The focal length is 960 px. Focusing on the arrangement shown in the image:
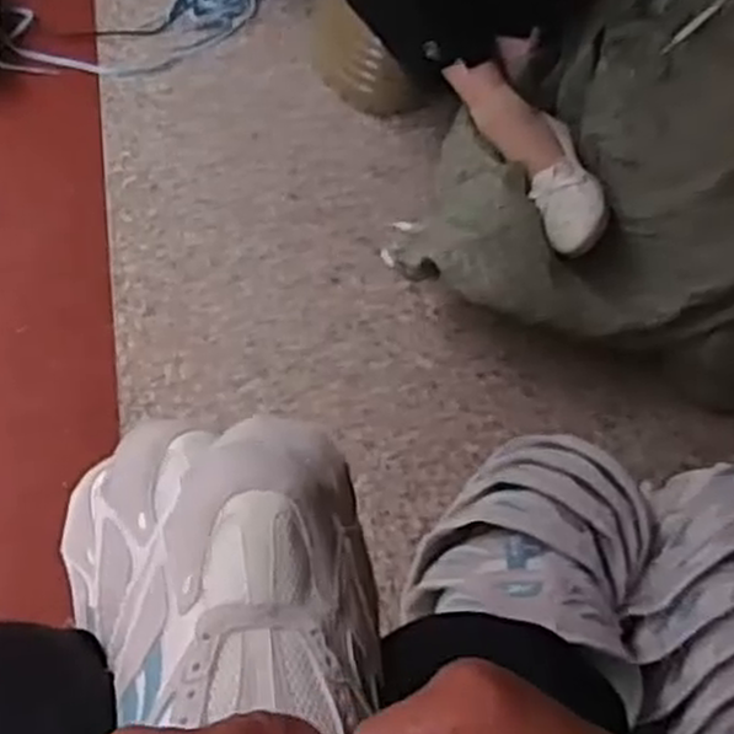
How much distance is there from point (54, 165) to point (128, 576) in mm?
799

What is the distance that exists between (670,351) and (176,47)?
30.79 inches

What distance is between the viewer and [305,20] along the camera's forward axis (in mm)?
1414

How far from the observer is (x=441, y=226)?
107.9 cm

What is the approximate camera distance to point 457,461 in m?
1.075

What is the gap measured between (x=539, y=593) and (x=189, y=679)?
42.9 centimetres

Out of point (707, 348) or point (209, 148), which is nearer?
point (707, 348)

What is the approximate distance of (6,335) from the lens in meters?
1.043

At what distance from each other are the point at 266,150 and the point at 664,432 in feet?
1.952

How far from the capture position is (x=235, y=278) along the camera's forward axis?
3.760 ft

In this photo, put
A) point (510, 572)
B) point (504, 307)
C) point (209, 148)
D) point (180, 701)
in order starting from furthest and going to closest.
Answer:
1. point (209, 148)
2. point (504, 307)
3. point (510, 572)
4. point (180, 701)

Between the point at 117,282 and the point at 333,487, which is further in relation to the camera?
the point at 117,282

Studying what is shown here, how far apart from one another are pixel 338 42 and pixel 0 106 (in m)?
0.470

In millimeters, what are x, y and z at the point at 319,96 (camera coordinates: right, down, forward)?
(-70, -378, 1345)

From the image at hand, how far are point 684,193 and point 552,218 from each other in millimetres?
137

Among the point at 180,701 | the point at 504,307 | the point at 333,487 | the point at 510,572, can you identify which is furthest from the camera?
the point at 504,307

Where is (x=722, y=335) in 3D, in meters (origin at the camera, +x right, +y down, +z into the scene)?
(0.377, -0.036, 1.123)

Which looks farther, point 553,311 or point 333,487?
point 553,311

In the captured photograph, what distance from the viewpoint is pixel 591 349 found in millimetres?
1140

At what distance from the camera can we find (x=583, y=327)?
1096mm

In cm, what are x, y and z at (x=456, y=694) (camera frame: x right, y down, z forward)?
(2.7, 10.6, 32.5)

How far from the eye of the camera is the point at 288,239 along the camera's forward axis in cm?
119.6

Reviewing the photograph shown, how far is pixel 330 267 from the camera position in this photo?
1.187m
